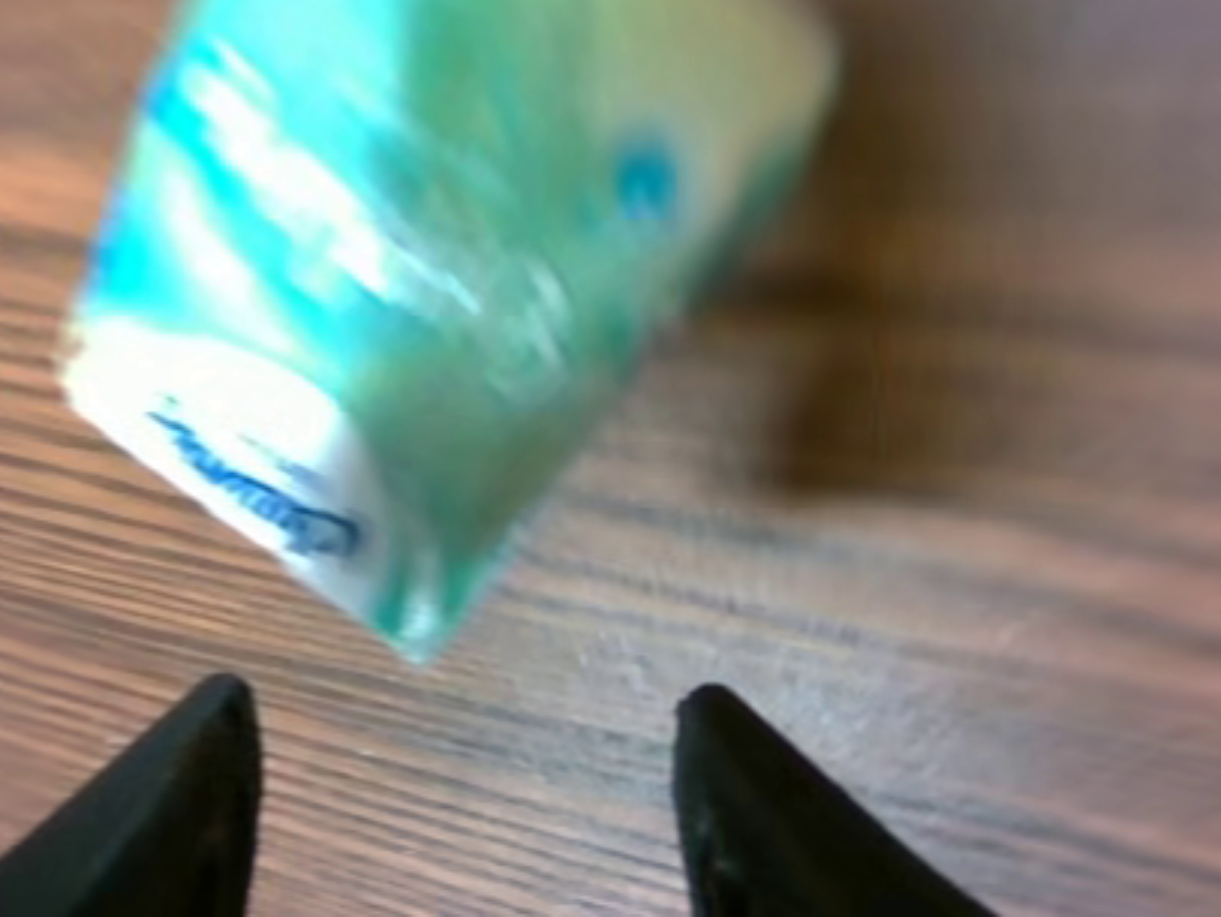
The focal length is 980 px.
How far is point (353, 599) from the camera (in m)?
0.101
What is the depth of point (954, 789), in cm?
11.8
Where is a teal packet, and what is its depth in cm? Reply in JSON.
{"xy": [488, 94], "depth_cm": 8.1}
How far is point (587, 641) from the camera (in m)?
0.128
